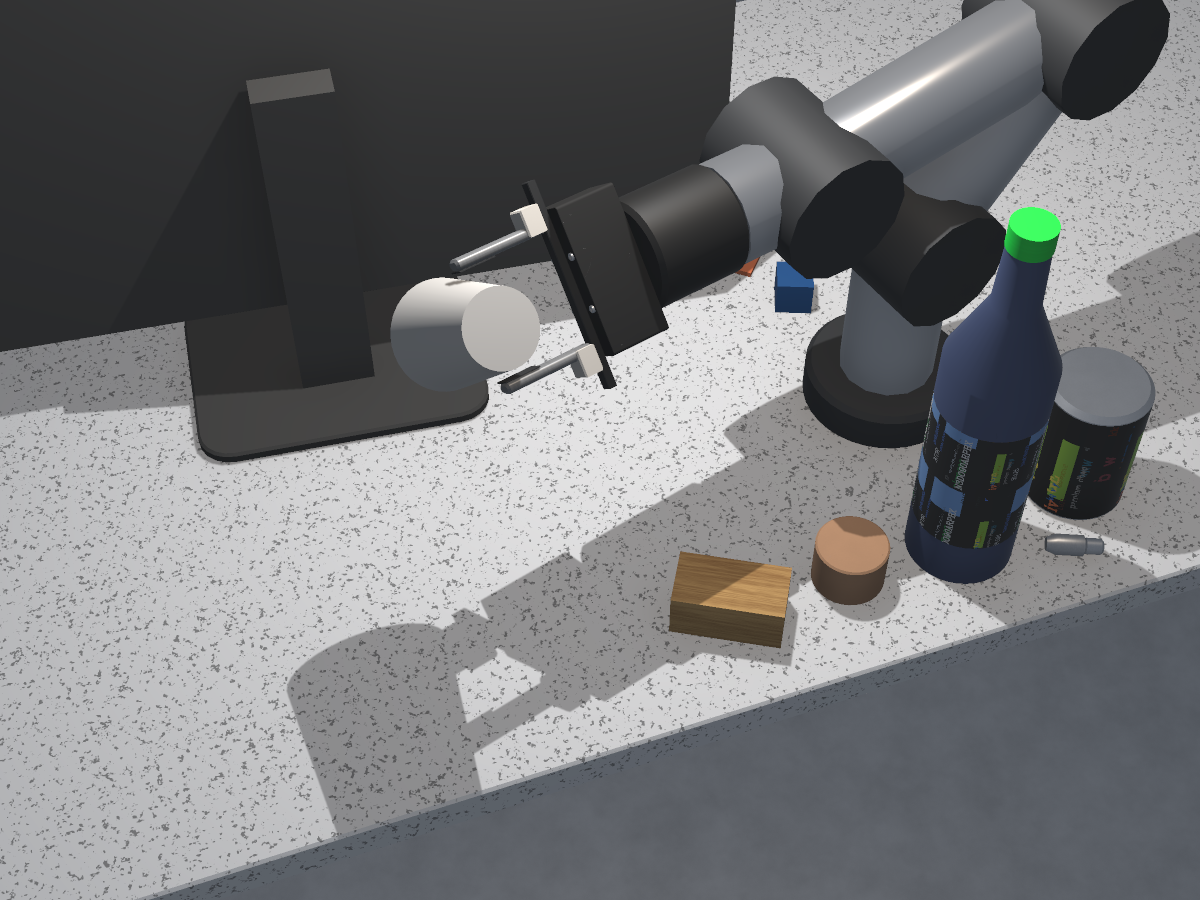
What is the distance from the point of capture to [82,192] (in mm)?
1208

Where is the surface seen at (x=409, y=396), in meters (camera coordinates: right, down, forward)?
(-0.144, -0.041, 1.354)

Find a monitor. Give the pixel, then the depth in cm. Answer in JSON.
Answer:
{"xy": [316, 177], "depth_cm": 121.2}

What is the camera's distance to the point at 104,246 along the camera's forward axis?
124.7cm

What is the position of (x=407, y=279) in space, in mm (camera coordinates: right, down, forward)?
(-144, -128, 1337)

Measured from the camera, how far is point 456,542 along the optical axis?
127.4 cm

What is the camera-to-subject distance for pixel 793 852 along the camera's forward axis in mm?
2139

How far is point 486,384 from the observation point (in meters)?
1.363

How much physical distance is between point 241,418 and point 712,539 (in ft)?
1.198

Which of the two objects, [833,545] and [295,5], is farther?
[833,545]

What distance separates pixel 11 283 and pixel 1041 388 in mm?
705

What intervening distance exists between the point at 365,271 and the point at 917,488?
0.433m

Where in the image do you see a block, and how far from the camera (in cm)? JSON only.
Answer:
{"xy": [729, 599], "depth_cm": 119.7}

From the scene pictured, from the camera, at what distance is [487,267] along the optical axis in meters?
1.347

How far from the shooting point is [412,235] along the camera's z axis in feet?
4.286

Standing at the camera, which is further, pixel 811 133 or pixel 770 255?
pixel 770 255

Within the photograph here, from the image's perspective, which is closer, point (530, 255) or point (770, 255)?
point (530, 255)

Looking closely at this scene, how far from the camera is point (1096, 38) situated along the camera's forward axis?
1127 mm

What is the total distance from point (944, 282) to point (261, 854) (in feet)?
1.923
